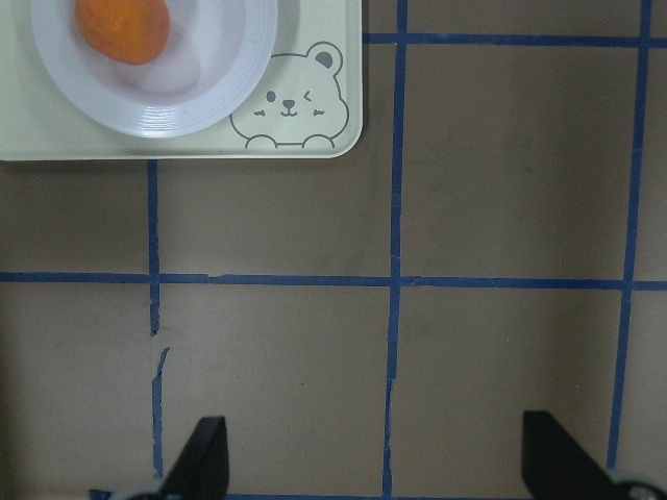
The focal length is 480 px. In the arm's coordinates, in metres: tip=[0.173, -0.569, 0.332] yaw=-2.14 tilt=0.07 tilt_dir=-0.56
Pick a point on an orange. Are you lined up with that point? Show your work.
Orange: pixel (128, 30)
Going straight down, the gripper lands at: (349, 292)
Gap right in the picture ≈ -0.184 m
Gap up in the picture ≈ 0.239 m
Picture right, in the arm's axes = (cos(yaw), sin(yaw)) = (cos(-2.14), sin(-2.14)) = (-0.539, -0.842)
Picture up, in the arm's axes = (-sin(yaw), cos(yaw)) = (0.842, -0.539)
Move = gap right × picture right + gap up × picture up = -0.184 × (-0.539, -0.842) + 0.239 × (0.842, -0.539) = (0.300, 0.026) m
New position = tip + move = (0.173, -0.569) + (0.300, 0.026) = (0.473, -0.543) m
Distance to move = √(0.300² + 0.026²) = 0.301 m
Lined up (within 0.02 m)? 0.301 ≥ 0.02, so no
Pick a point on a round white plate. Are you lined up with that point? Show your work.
Round white plate: pixel (212, 63)
Going straight down, the gripper lands at: (349, 292)
Gap right in the picture ≈ -0.128 m
Gap up in the picture ≈ 0.229 m
Picture right, in the arm's axes = (cos(yaw), sin(yaw)) = (cos(-2.14), sin(-2.14)) = (-0.539, -0.842)
Picture up, in the arm's axes = (-sin(yaw), cos(yaw)) = (0.842, -0.539)
Move = gap right × picture right + gap up × picture up = -0.128 × (-0.539, -0.842) + 0.229 × (0.842, -0.539) = (0.262, -0.016) m
New position = tip + move = (0.173, -0.569) + (0.262, -0.016) = (0.435, -0.585) m
Distance to move = √(0.262² + (-0.016)²) = 0.262 m
Lined up (within 0.02 m)? 0.262 ≥ 0.02, so no
